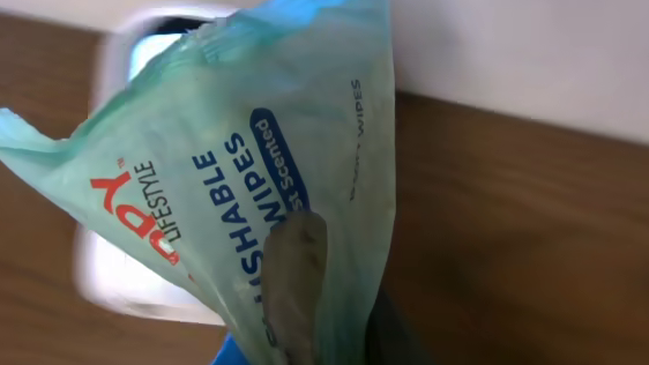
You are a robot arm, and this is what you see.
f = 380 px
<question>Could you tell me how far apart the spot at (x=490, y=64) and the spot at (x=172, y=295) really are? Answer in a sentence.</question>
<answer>Measured point to point, the spot at (x=490, y=64) and the spot at (x=172, y=295) are 204 millimeters apart.</answer>
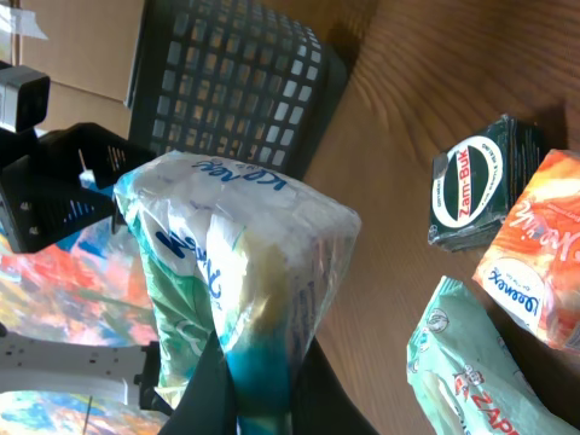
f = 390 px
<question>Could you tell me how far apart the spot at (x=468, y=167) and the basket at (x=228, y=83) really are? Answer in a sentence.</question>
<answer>Measured point to point, the spot at (x=468, y=167) and the basket at (x=228, y=83) are 366 millimeters apart.</answer>
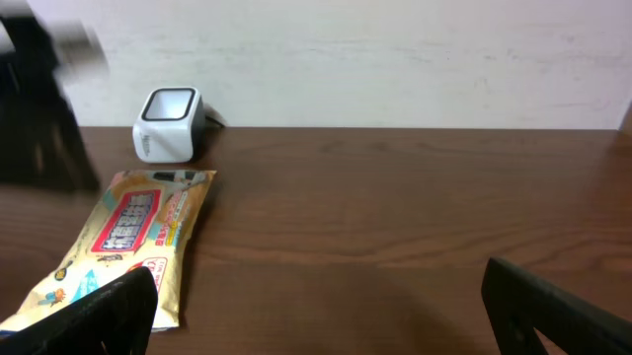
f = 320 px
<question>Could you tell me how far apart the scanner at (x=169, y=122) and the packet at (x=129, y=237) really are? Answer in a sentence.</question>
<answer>Measured point to point, the scanner at (x=169, y=122) and the packet at (x=129, y=237) are 220 millimeters apart.</answer>
